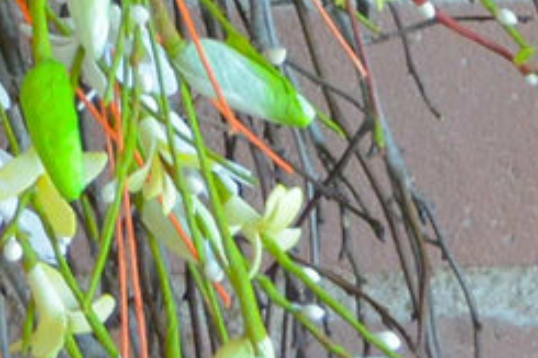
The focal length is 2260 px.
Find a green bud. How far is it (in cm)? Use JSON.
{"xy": [242, 82], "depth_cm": 37.9}
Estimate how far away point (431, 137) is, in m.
0.58
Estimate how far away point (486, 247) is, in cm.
58.2
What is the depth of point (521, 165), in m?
0.58
